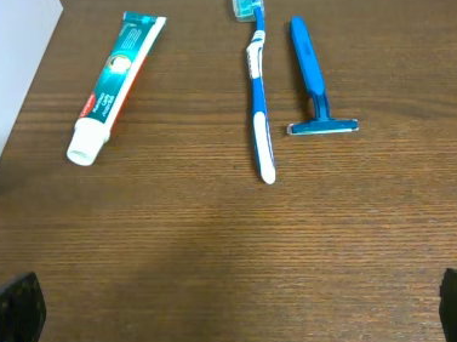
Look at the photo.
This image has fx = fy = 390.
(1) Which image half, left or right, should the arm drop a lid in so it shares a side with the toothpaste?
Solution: left
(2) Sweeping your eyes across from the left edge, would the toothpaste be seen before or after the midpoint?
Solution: before
